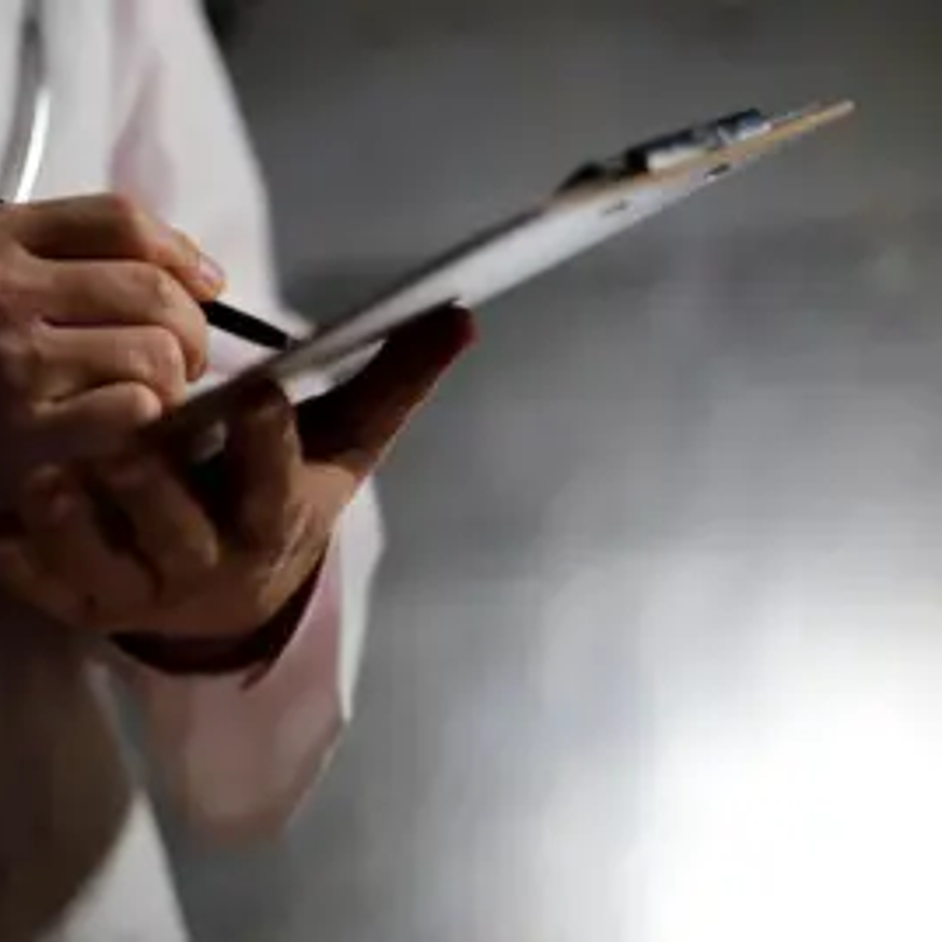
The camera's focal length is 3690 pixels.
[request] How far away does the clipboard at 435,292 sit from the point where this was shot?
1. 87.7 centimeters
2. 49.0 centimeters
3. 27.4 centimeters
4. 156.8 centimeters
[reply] 1
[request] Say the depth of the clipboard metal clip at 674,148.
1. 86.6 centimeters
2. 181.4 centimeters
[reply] 1
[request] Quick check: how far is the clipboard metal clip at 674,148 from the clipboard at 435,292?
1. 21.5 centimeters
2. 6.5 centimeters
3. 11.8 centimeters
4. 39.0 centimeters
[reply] 2
